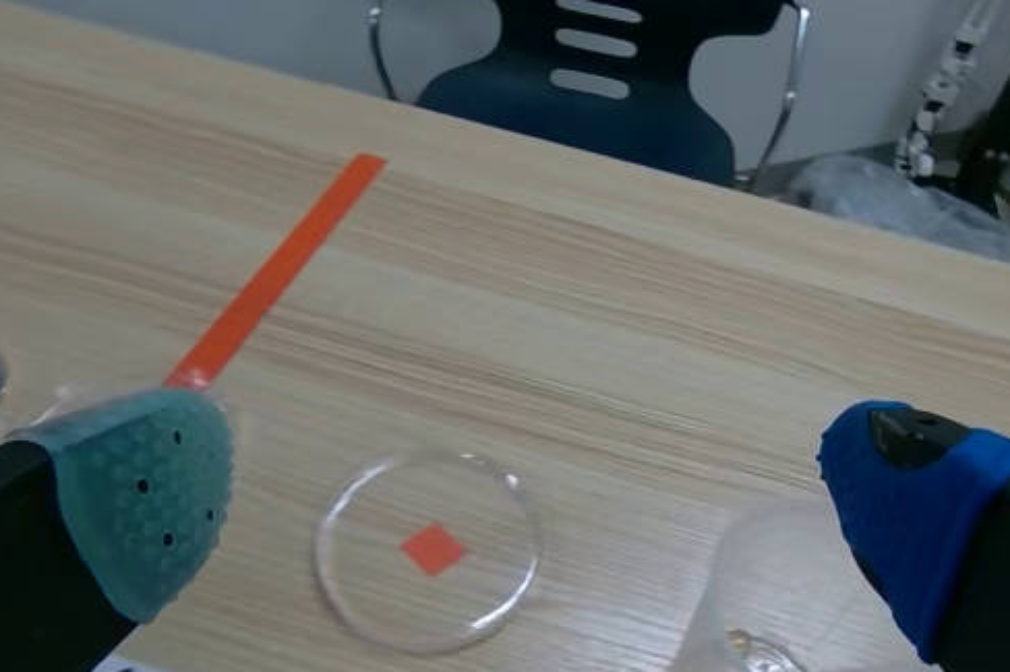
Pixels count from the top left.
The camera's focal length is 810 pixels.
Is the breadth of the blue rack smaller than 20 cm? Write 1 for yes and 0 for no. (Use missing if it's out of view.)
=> missing
Can the camera see the empty petri dish right now? Write 1 for yes and 0 for no.
=> 1
